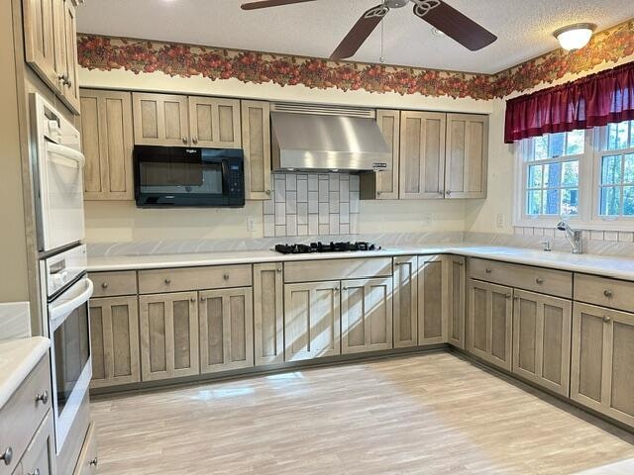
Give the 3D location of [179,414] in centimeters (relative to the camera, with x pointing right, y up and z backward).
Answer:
(-83, -107, -269)

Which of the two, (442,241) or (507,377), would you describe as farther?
(442,241)

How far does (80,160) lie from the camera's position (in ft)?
5.76

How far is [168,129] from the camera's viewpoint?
128 inches

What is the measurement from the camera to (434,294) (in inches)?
146

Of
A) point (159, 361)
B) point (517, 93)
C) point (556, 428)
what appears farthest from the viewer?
point (517, 93)

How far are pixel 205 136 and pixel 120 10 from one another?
0.95m

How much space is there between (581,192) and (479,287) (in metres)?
1.04

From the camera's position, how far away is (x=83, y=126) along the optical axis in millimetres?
3057

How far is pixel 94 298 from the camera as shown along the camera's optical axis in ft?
9.34

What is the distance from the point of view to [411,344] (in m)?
3.67

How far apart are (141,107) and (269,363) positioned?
6.84 feet

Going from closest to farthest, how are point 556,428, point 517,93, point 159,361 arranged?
1. point 556,428
2. point 159,361
3. point 517,93

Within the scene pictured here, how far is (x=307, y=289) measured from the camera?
10.9ft

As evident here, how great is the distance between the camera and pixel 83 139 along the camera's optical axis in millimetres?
3061

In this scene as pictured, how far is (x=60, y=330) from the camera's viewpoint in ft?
4.94

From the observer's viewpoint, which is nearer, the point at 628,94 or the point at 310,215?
the point at 628,94

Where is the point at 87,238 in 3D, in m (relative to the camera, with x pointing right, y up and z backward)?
(-1.73, -0.01, -3.34)

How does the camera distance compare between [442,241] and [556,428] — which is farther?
[442,241]

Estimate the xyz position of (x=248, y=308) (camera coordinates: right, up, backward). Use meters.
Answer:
(-0.50, -0.51, -3.20)

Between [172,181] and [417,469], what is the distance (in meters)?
2.42

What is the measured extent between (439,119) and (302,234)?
1.60 meters

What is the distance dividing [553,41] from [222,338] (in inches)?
127
